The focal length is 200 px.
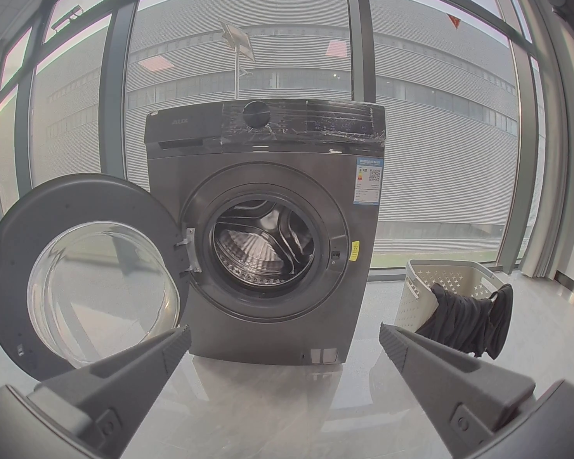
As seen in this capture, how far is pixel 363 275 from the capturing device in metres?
0.519

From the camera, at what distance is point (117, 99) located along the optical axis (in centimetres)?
86.4

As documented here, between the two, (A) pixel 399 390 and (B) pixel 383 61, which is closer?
(A) pixel 399 390

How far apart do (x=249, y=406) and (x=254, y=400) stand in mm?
23

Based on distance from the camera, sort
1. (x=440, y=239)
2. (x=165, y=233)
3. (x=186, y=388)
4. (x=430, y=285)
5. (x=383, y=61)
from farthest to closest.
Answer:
(x=440, y=239) > (x=383, y=61) > (x=430, y=285) > (x=186, y=388) > (x=165, y=233)

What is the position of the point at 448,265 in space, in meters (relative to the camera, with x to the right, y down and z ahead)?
(0.670, 0.151, 0.702)

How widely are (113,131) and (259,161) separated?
3.895ft

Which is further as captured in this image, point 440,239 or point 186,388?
point 440,239

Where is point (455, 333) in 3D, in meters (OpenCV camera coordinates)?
(0.511, 0.315, 0.462)

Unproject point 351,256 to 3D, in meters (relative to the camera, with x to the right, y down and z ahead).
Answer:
(0.162, 0.068, 0.498)

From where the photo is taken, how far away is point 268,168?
43.4 cm

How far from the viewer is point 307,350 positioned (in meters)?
0.610

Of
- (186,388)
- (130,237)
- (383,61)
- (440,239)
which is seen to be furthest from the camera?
(440,239)

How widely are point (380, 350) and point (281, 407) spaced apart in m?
0.444

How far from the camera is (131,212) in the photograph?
327 millimetres

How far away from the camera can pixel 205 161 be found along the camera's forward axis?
42.6 cm

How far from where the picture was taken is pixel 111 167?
94.6 cm

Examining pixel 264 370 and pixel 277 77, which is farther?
pixel 277 77

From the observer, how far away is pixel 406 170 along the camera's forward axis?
1058 millimetres

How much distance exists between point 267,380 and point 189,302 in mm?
375

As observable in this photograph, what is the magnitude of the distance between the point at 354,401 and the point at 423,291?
415mm

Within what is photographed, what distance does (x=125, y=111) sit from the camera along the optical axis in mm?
938

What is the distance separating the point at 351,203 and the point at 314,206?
8.6 centimetres
